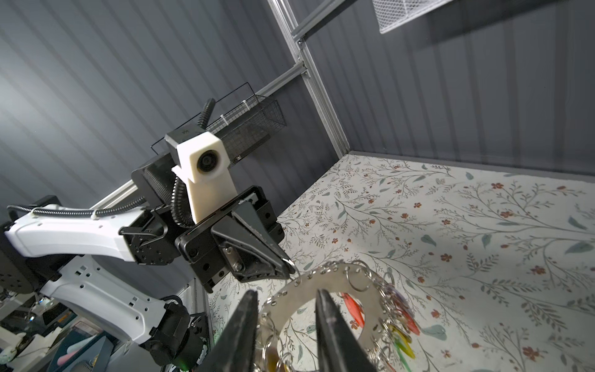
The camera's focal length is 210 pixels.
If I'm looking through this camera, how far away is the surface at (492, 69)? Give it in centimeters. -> 39.5
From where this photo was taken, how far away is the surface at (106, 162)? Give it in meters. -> 0.606
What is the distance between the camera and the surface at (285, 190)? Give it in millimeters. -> 868
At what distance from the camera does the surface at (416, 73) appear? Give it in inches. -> 20.1
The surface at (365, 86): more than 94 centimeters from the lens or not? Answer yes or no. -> no
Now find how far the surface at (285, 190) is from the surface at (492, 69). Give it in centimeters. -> 66.1
